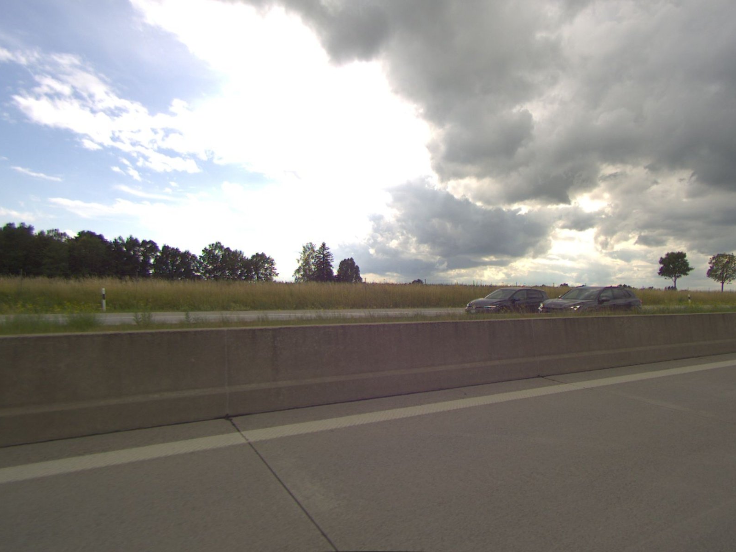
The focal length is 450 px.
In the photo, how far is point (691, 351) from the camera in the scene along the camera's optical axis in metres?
9.78

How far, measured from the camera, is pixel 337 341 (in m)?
5.71

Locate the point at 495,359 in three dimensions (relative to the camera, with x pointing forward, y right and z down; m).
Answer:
(6.94, 1.97, 1.24)

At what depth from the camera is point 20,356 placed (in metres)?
4.14

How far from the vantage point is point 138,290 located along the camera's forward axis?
25346 mm

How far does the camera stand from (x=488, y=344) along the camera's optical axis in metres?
6.97

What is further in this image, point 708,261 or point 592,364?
point 708,261

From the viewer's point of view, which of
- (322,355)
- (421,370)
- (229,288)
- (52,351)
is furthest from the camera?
(229,288)

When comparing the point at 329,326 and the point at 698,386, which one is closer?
the point at 329,326

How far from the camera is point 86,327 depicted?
17.1 ft

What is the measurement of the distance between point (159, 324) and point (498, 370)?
482cm

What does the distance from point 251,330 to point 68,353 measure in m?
1.73

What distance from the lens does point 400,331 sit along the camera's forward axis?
6197 millimetres

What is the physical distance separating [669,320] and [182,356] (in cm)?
981

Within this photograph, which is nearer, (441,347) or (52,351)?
(52,351)

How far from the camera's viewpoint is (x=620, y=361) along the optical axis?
329 inches

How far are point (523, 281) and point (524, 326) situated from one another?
3564cm

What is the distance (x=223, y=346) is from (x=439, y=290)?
31.3m

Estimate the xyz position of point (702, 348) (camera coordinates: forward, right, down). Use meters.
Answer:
(10.14, 7.61, 1.59)

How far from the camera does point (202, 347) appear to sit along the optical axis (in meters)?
4.92

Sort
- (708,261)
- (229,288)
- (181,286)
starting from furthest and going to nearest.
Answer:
1. (708,261)
2. (229,288)
3. (181,286)

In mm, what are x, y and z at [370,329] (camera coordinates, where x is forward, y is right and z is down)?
(5940, 40, 675)

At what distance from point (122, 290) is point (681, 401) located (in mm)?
25731
